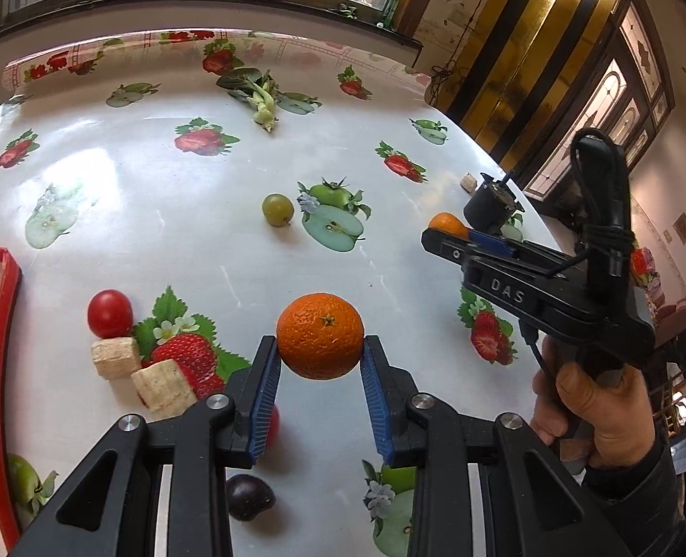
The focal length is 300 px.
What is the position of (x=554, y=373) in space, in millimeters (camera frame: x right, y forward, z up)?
(144, 160, -65)

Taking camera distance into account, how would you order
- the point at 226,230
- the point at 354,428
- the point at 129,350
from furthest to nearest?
the point at 226,230 > the point at 354,428 > the point at 129,350

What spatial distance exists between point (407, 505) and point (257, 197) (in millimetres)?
279

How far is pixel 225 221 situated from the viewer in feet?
0.769

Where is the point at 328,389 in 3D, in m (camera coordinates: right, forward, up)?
(-0.009, 0.188, -0.073)

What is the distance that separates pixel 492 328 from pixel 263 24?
126.9 centimetres

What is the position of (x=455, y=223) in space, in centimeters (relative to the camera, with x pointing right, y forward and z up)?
(9.1, 22.9, 4.3)

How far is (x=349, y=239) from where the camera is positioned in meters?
0.274

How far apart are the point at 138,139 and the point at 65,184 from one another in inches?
3.98

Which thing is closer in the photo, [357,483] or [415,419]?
[415,419]

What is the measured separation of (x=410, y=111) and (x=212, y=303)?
571mm

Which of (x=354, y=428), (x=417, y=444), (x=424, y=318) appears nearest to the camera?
(x=417, y=444)

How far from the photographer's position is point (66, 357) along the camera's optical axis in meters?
0.126

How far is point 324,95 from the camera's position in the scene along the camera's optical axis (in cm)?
46.6

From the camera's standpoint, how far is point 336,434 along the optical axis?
0.173m

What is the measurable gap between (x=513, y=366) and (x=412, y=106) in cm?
56.1

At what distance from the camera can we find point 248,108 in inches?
14.15

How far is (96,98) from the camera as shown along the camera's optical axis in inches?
10.82

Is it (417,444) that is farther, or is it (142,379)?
(142,379)

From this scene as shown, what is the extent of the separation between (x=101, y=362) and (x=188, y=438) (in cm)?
11.0

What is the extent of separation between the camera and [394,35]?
98.6 cm

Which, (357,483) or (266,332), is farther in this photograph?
(266,332)

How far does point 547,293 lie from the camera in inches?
5.03
